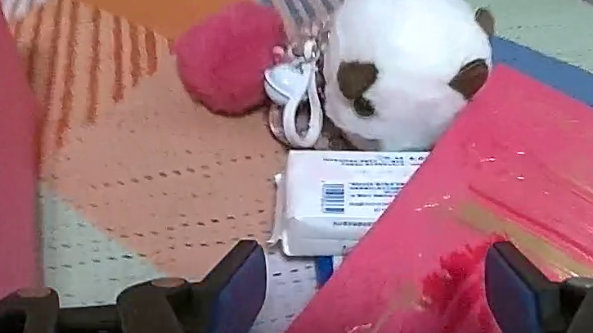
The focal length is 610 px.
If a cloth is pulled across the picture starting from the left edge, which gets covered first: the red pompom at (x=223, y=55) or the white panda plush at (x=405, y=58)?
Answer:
The red pompom
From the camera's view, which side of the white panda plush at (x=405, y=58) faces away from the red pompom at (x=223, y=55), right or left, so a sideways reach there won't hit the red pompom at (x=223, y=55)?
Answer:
Right
